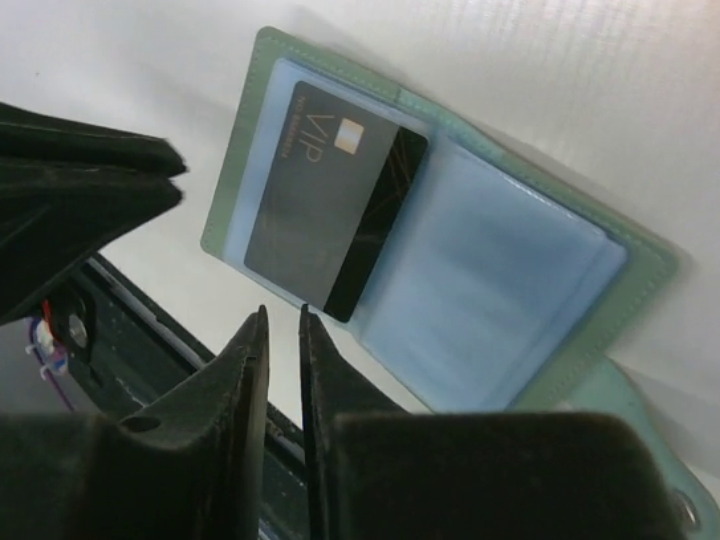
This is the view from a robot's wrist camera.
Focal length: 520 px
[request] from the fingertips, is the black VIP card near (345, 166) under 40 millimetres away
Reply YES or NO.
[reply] NO
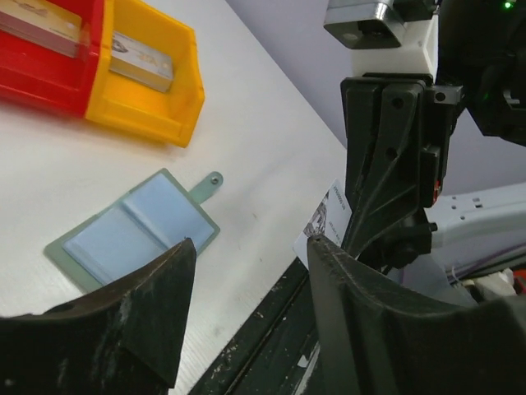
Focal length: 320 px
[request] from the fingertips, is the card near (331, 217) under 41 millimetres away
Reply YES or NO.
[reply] NO
